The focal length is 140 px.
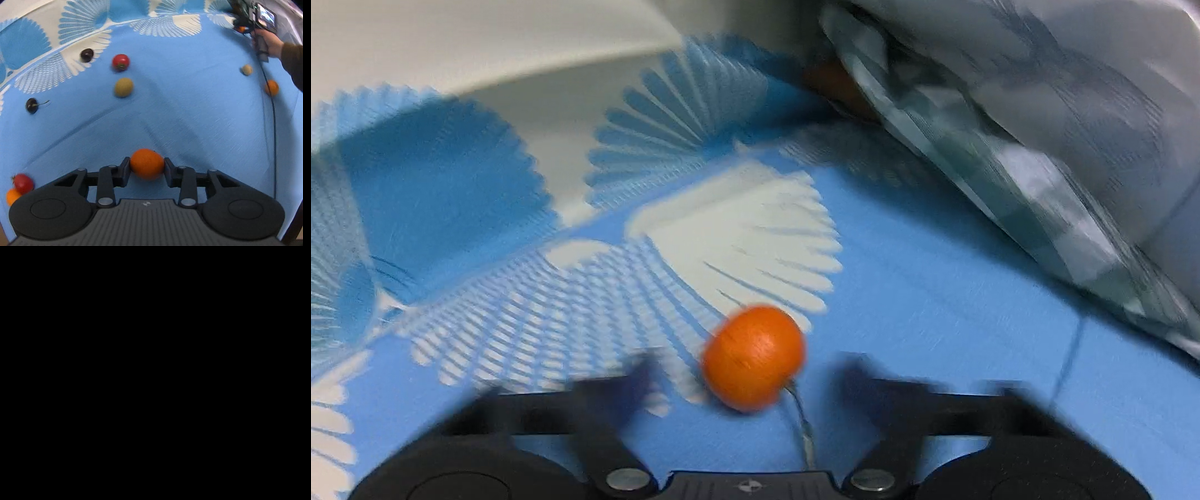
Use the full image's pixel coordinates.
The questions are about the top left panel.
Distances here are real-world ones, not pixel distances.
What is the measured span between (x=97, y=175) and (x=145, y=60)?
214 millimetres

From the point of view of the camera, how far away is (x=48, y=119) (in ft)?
0.593

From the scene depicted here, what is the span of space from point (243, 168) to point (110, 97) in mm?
218

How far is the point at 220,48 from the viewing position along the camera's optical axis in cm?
28.5

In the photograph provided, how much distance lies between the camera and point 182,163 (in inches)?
6.40

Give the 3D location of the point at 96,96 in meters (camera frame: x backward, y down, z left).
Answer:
(-0.201, -0.045, 0.079)

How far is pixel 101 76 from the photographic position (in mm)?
218

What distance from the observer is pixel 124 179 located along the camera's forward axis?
0.326ft

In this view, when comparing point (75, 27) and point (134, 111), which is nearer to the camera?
point (134, 111)

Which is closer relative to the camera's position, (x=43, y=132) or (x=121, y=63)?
(x=43, y=132)

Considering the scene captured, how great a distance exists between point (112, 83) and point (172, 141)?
5.08 inches

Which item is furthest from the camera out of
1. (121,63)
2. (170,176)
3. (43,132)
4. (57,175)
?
(121,63)

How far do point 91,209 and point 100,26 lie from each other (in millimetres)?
397

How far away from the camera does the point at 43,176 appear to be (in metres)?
0.144

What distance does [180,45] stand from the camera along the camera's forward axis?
0.269m

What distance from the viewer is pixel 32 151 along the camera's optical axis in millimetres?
158

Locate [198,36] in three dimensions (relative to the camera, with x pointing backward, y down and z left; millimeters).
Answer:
(-299, -239, -133)
